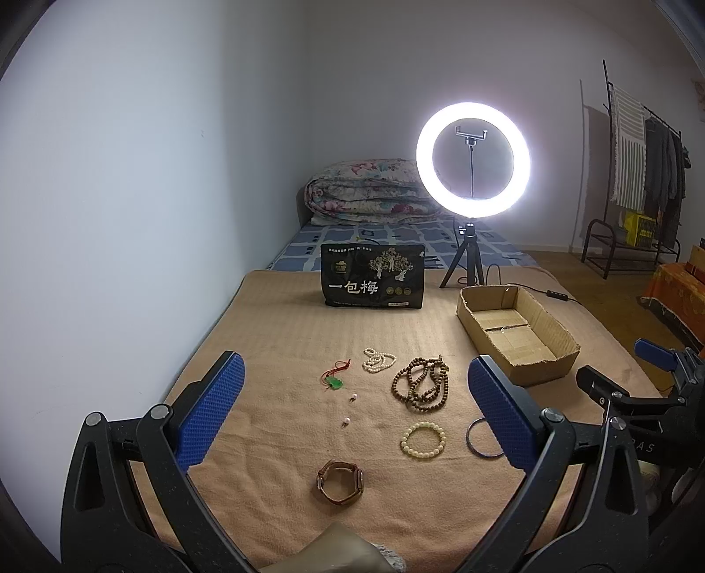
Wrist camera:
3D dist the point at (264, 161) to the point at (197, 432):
97.0 cm.
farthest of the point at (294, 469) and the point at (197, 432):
The point at (294, 469).
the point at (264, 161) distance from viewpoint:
87.5 cm.
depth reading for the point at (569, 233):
179.1 cm.
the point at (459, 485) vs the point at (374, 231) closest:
The point at (459, 485).
